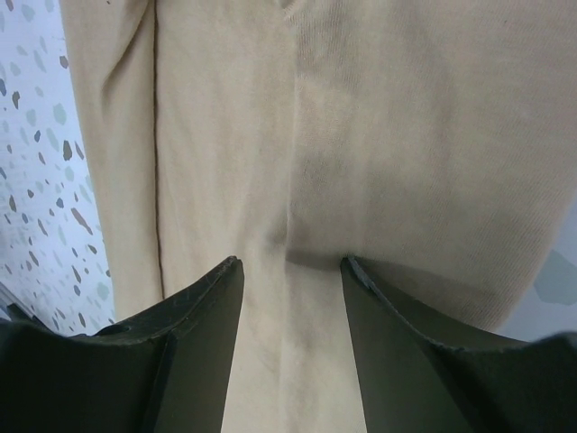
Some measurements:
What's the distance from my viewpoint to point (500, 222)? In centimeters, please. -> Roughly 11.0 cm
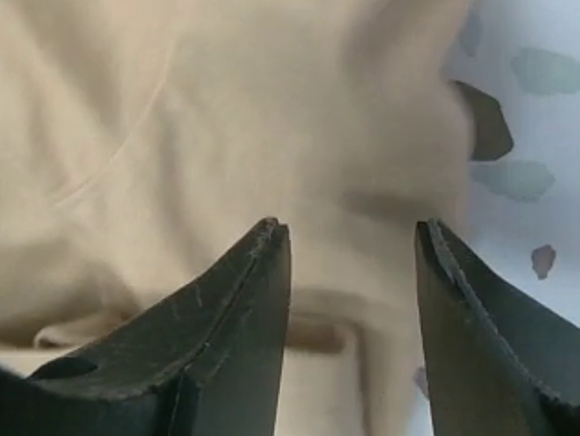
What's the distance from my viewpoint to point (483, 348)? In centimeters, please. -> Roughly 8.1 cm
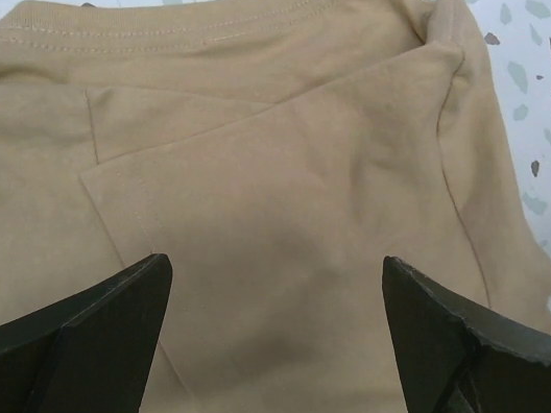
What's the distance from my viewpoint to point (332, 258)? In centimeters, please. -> Roughly 20.2 cm
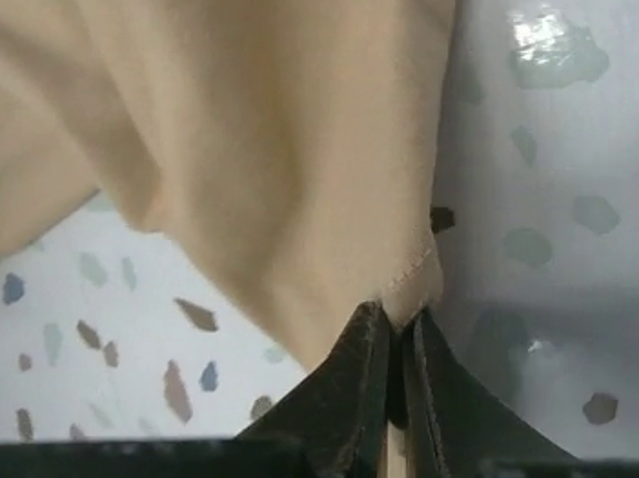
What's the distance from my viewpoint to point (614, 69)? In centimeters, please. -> Roughly 12.7 cm
